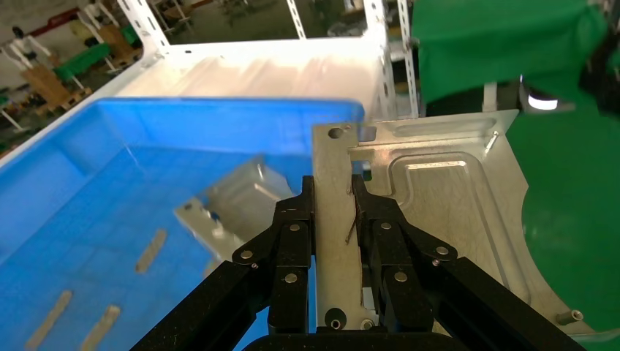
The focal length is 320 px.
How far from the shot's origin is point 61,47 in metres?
3.116

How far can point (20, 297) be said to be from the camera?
28.8 cm

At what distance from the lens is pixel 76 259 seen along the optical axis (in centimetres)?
31.0

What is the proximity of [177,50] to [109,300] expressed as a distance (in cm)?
60.5

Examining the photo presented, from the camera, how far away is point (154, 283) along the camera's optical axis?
0.900 ft

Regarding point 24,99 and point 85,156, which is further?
point 24,99

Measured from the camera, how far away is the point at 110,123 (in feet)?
1.404

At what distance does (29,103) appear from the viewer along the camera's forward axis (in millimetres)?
2842

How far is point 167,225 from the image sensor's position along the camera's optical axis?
32.2cm

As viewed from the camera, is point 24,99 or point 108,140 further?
point 24,99

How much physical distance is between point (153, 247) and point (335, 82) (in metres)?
0.349

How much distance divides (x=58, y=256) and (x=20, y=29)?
3.767 metres

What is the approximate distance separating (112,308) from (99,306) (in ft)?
0.042

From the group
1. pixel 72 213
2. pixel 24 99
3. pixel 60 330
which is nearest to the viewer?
pixel 60 330

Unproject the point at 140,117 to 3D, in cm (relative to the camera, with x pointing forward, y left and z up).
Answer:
(41.2, 22.1, 8.1)

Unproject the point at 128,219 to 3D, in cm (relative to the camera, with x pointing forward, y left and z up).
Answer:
(33.3, 19.2, -4.2)

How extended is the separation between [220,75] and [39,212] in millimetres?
361

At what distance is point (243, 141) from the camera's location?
38.4 centimetres

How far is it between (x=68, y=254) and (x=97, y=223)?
0.128ft

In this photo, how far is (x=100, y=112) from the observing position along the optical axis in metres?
0.416

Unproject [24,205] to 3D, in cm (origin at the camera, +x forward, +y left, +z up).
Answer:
(34.1, 31.0, -2.8)

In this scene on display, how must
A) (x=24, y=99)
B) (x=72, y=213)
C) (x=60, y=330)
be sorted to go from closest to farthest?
1. (x=60, y=330)
2. (x=72, y=213)
3. (x=24, y=99)
